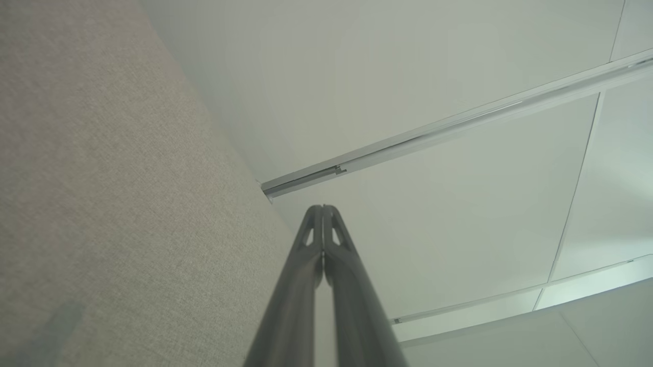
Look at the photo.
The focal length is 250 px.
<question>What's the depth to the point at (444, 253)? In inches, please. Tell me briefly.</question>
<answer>39.1 inches, roughly.</answer>
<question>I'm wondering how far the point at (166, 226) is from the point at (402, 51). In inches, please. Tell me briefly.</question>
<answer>Approximately 22.0 inches.</answer>
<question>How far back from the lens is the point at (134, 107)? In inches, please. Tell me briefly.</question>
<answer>Around 8.9 inches.</answer>
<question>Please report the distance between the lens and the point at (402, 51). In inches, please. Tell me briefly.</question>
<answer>Roughly 21.8 inches from the viewpoint.</answer>
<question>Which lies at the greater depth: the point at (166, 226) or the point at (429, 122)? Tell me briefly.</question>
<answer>That would be the point at (429, 122).</answer>
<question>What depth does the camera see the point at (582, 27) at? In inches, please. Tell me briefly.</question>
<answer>Around 20.8 inches.</answer>
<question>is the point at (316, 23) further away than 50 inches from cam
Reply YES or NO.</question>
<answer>NO</answer>
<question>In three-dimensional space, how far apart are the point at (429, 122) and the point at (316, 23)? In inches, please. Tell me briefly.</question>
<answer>14.6 inches</answer>
